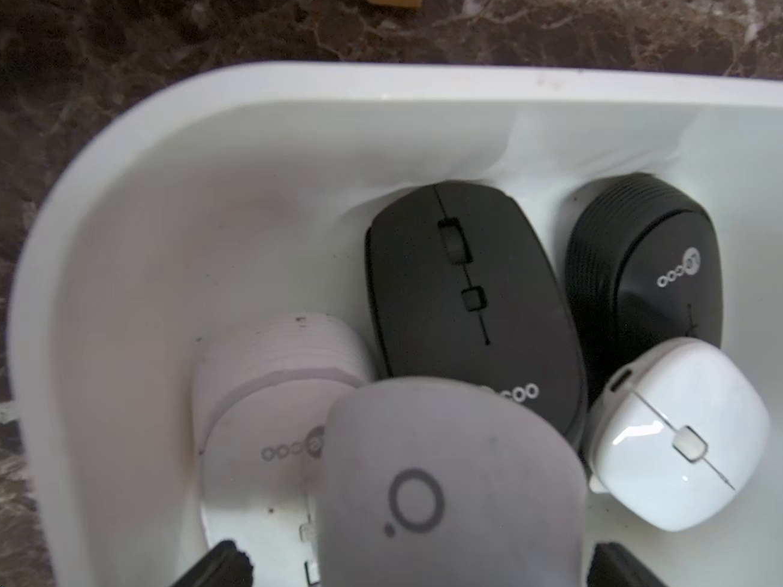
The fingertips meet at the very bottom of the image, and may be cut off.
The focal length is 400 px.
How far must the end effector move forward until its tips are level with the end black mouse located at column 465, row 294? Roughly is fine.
Approx. 4 cm
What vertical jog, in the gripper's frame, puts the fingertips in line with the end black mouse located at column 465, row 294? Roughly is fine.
5 cm up
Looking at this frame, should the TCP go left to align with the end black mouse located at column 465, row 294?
No
